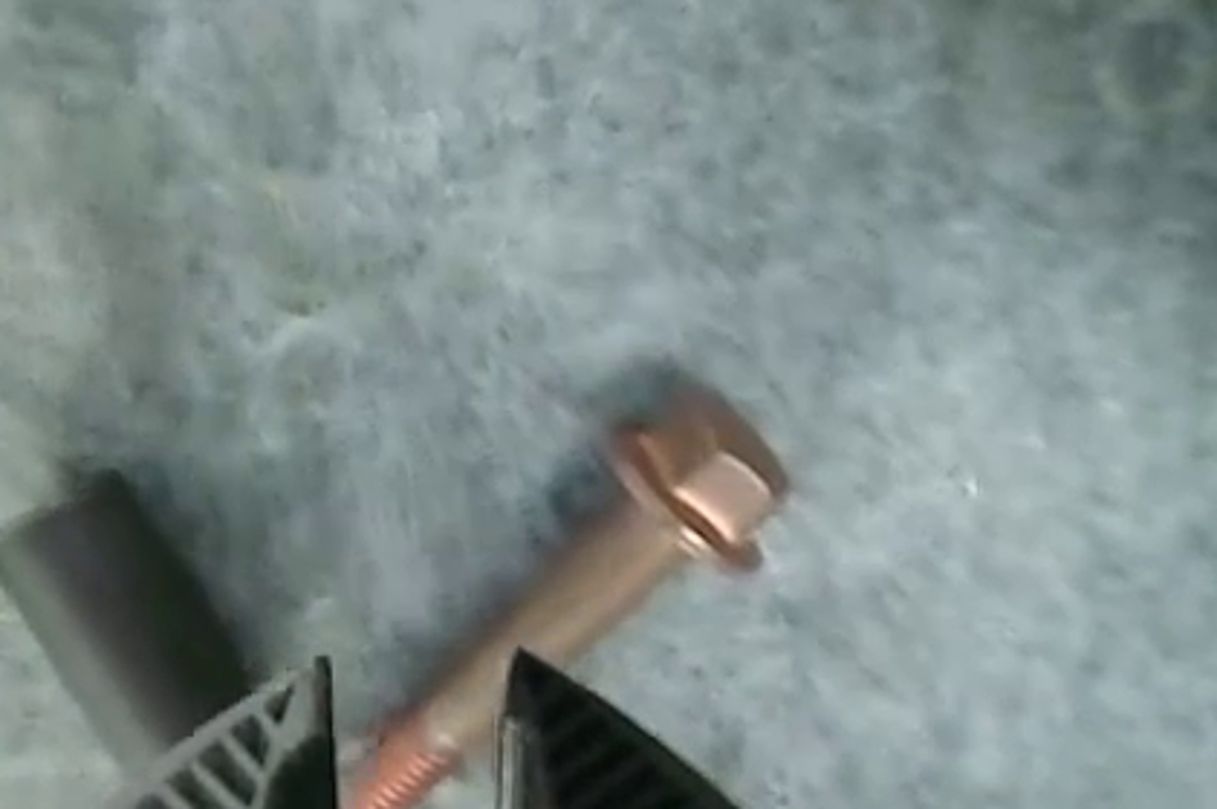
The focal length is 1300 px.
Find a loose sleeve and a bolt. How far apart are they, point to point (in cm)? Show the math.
Loose sleeve: pixel (111, 611), depth ≈ 15.4 cm
Bolt: pixel (562, 599), depth ≈ 14.7 cm
Gap across the image ≈ 5.3 cm
Depth gap = 15.4 − 14.7 = 0.7 cm
Total distance = √(gap across the image² + depth gap²) = √(5.3² + 0.7²) = 5.3 cm
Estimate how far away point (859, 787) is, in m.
0.152
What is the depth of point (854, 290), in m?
0.142
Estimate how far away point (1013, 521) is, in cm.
14.3
